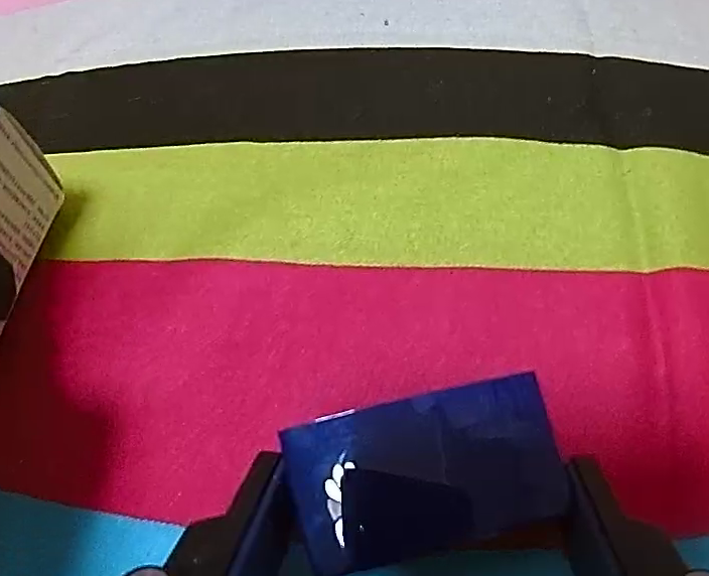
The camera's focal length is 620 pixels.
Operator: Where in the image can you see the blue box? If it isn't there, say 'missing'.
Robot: column 429, row 473
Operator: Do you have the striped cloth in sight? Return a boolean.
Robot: True
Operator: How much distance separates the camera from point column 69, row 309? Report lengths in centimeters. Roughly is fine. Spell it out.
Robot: Sixteen centimetres
